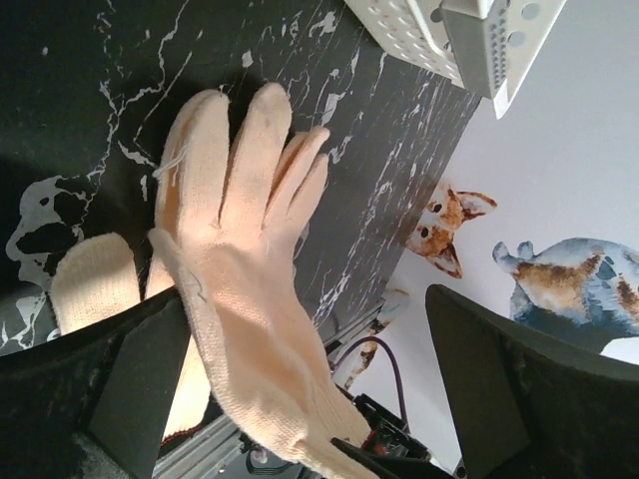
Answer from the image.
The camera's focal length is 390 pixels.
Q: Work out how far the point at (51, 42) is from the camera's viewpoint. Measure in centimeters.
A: It's 9.7 centimeters away.
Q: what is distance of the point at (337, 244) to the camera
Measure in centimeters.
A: 35.4 centimeters from the camera.
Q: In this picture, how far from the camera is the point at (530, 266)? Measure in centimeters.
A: 61.9 centimeters from the camera.
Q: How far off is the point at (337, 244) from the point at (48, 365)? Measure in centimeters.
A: About 29.3 centimeters.
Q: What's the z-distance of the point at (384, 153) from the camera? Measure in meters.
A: It's roughly 0.339 meters from the lens.
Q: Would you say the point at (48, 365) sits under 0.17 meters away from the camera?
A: yes
